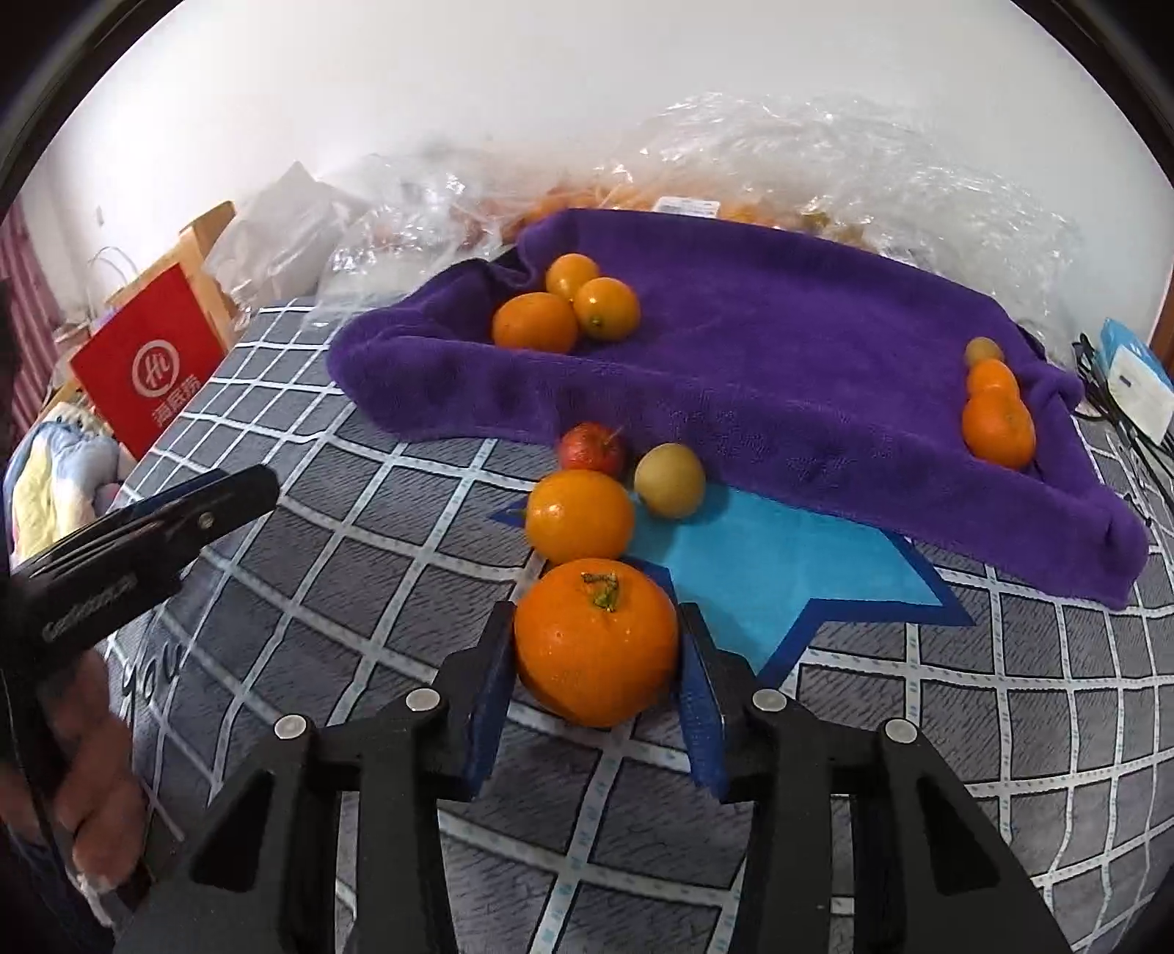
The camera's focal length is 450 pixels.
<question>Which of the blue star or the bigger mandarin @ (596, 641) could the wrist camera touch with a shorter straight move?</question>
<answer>the bigger mandarin</answer>
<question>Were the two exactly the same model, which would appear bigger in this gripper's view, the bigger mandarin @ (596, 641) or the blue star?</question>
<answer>the bigger mandarin</answer>
